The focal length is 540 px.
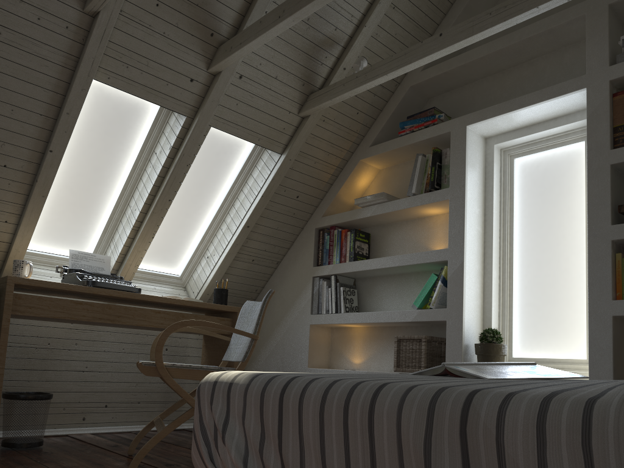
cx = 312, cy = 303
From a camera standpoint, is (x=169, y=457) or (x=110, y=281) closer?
(x=169, y=457)

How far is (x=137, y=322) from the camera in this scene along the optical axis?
2.91 meters

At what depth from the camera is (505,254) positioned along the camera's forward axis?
291cm

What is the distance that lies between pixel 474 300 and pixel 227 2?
188cm

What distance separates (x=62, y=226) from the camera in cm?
315

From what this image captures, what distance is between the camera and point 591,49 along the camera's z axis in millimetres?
2416

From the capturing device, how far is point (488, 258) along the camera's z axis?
9.47 feet

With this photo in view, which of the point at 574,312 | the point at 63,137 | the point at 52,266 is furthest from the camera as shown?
the point at 52,266

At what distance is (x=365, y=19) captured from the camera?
2801mm

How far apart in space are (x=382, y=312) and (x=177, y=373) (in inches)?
53.4

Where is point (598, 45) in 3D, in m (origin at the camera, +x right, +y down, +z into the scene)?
(1.28, -1.16, 2.40)

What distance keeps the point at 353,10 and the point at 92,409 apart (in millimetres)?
2670

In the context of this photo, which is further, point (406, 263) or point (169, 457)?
point (406, 263)

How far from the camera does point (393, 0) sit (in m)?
2.82

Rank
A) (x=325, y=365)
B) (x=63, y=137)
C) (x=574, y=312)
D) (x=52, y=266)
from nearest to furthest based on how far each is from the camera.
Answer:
(x=63, y=137) → (x=574, y=312) → (x=52, y=266) → (x=325, y=365)

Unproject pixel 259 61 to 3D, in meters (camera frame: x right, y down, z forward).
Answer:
(-0.27, -1.23, 2.72)

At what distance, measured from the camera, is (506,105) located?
269 centimetres

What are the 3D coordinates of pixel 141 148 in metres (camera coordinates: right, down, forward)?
(-0.95, -0.86, 2.97)

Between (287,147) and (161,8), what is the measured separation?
40.4 inches

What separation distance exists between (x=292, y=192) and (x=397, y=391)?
2860 mm

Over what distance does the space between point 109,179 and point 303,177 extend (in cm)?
115

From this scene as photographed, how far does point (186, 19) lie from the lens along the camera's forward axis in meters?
2.42

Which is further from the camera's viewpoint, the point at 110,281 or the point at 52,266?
the point at 52,266
